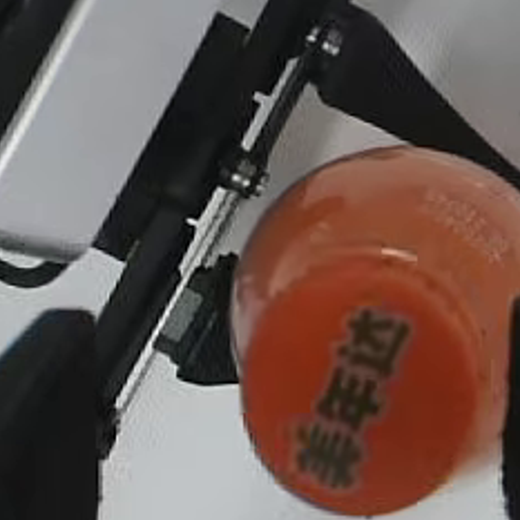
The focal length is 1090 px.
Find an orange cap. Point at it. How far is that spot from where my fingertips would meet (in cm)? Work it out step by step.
Where the fingertips would meet: at (305, 387), depth: about 12.1 cm
Orange cap: at (362, 371), depth: about 13.3 cm
Forward = object depth - fingertip depth = 13.3 - 12.1 = 1.2 cm
Right of the fingertips: about 0.7 cm
Down from the fingertips: about 0.1 cm
Total distance = sqrt(forward^2 + right^2 + down^2) = sqrt(1.2^2 + 0.7^2 + 0.1^2) = 1.4 cm
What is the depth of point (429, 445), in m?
0.131
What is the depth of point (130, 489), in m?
0.391
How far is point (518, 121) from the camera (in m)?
0.365
